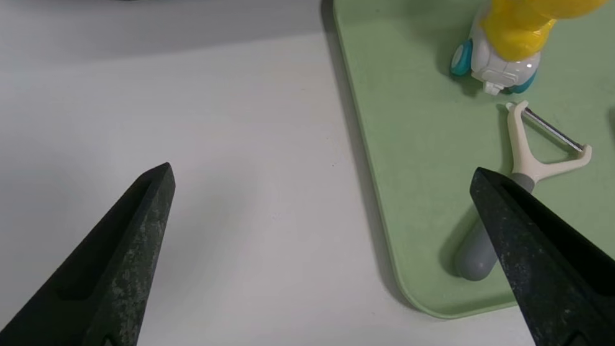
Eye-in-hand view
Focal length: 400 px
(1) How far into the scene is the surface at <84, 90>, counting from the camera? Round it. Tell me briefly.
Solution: Estimated at 0.28 m.
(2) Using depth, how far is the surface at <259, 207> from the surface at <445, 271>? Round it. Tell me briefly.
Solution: Around 0.13 m.
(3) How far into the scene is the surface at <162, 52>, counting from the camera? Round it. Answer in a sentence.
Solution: It's 0.30 m away.
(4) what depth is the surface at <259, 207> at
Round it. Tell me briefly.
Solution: Approximately 0.27 m.
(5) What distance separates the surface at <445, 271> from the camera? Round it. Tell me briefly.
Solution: Around 0.28 m.
